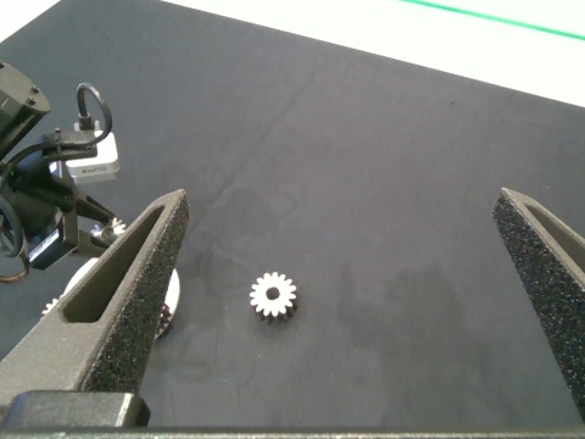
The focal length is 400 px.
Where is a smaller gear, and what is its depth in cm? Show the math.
Pixel: (273, 298)
Edges: (251, 300), (295, 294)
Apparent span = √((295 − 251)² + (300 − 294)²) = 44 px
Real span ≈ 5.0 cm
Depth = focal length × real span ÷ apparent span = 400 × 5.0 ÷ 44 = 45.5 cm
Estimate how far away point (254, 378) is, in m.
0.416
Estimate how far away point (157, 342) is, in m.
0.442
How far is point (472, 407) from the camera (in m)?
0.393
